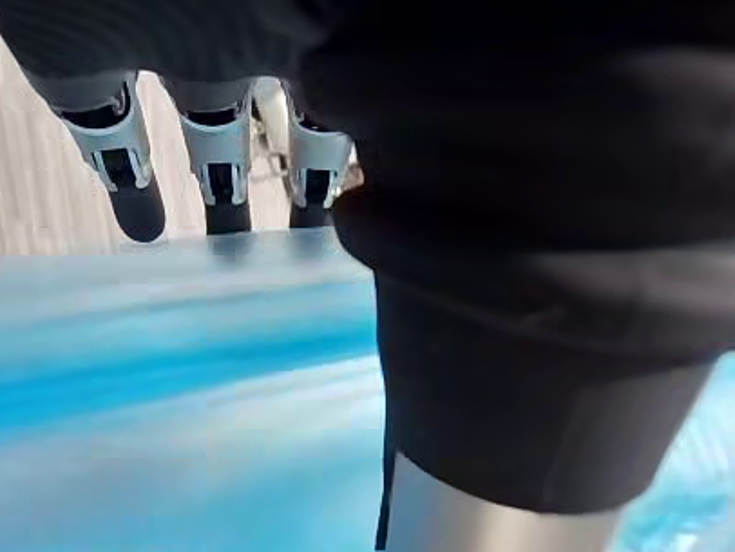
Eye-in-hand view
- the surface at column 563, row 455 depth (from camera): 6.3 centimetres
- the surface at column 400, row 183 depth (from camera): 6.2 centimetres
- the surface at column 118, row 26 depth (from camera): 7.5 centimetres
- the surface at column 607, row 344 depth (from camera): 5.8 centimetres
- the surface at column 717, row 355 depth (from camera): 6.6 centimetres
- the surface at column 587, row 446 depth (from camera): 6.3 centimetres
